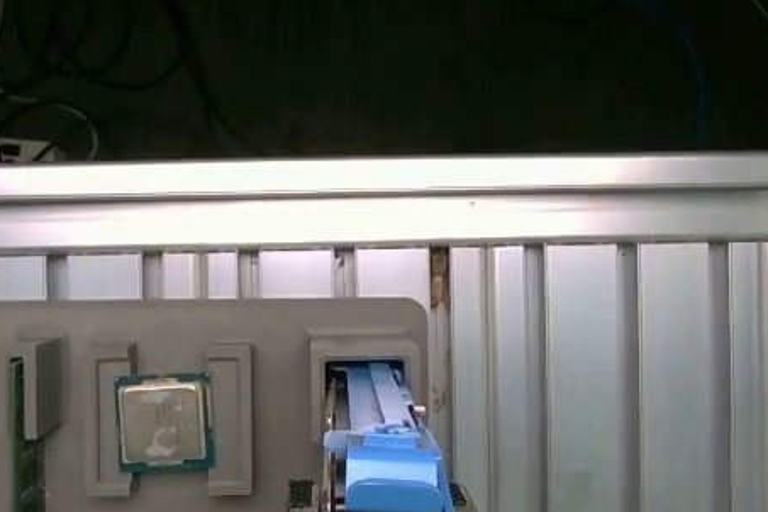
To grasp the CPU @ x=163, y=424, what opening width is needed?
3.6 cm

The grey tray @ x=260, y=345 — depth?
26.9 cm

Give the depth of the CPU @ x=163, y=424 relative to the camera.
25.8 cm

